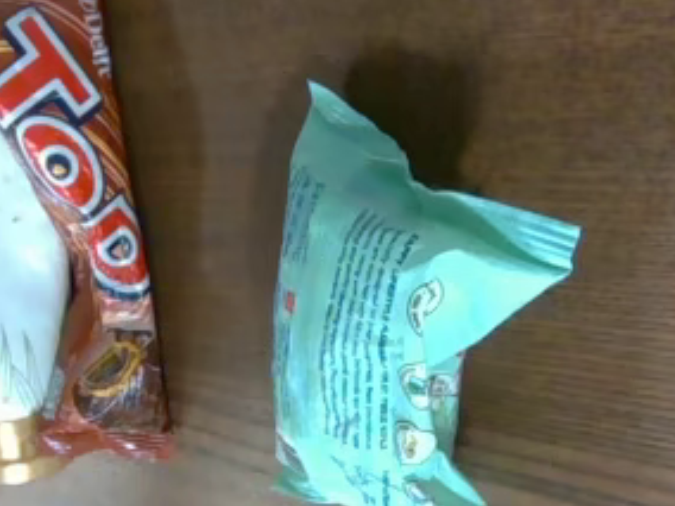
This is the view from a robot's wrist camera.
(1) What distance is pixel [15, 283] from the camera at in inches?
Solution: 10.2
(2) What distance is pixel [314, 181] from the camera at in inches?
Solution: 7.2
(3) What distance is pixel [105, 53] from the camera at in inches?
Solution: 9.0
